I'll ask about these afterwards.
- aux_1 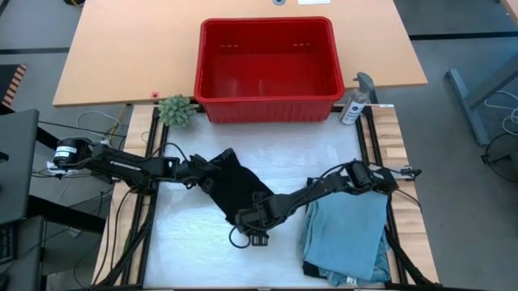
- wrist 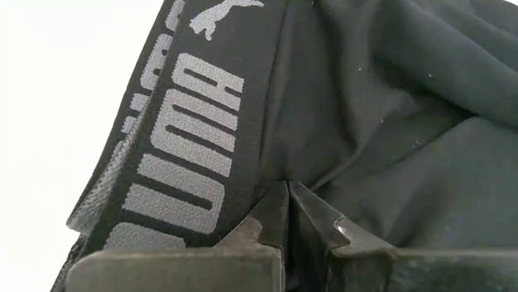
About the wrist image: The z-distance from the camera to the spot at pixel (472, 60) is 6 in.
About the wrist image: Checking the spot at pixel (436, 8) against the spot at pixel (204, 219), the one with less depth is the spot at pixel (204, 219).
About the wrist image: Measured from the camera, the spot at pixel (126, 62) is 4 in away.
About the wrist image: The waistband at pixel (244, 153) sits 4 in from the camera.
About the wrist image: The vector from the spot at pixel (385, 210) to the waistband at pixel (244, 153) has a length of 3 in.
